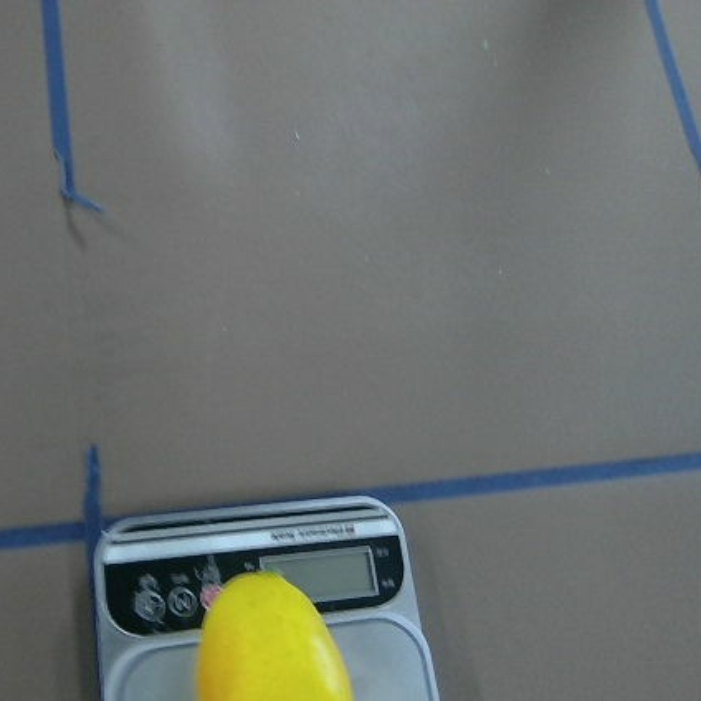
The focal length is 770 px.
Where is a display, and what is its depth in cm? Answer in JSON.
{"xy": [338, 574], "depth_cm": 36.4}
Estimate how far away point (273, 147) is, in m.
0.445
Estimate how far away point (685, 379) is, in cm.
44.6
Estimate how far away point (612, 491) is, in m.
0.420
